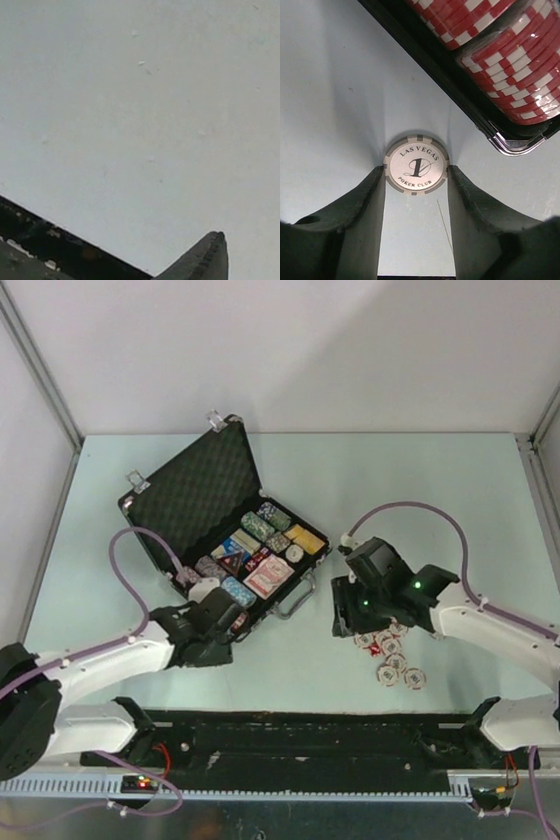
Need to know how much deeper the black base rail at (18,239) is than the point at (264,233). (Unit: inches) 3.9
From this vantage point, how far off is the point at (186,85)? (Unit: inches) 9.5
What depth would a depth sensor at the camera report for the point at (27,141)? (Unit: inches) 12.2
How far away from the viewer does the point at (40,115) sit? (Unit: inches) 11.7
